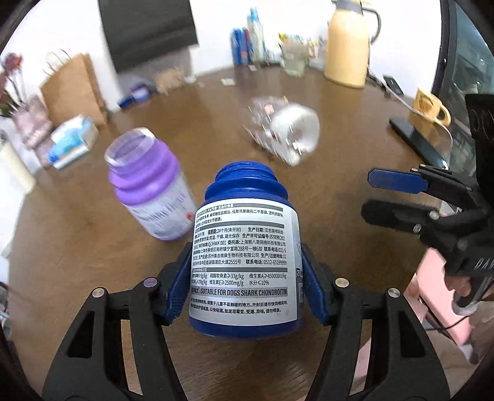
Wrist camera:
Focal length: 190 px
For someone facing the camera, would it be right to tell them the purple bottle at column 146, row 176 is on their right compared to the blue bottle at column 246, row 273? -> Yes.
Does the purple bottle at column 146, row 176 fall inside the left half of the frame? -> Yes.
